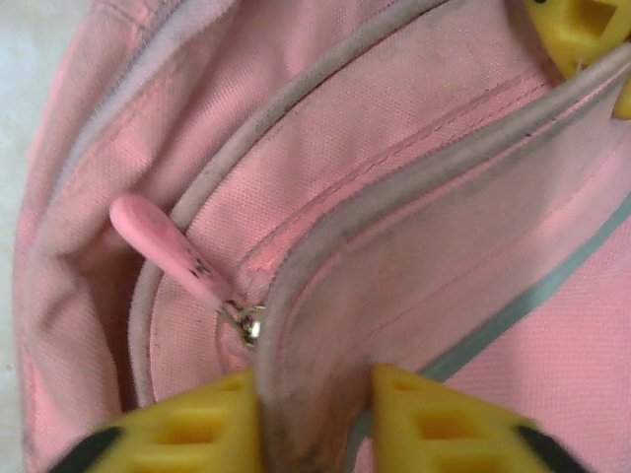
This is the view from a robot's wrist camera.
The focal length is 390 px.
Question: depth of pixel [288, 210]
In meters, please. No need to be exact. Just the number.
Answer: 0.10

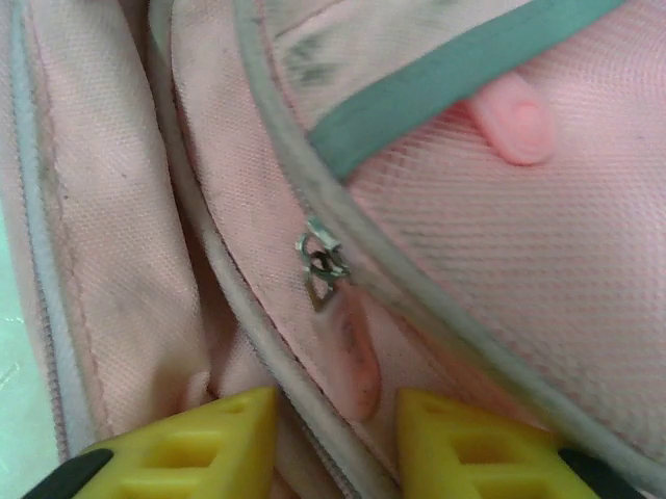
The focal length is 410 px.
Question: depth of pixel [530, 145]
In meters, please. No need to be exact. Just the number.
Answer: 0.08

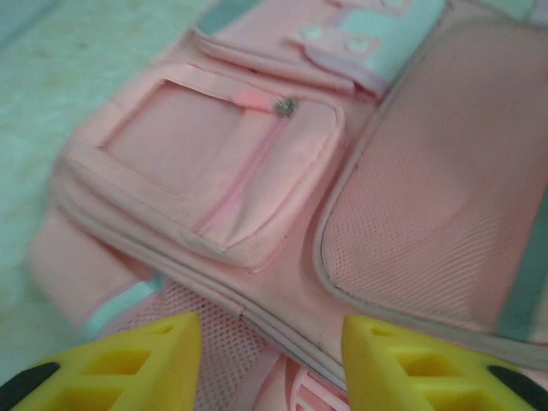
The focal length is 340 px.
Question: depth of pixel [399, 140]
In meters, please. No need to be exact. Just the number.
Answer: 0.18

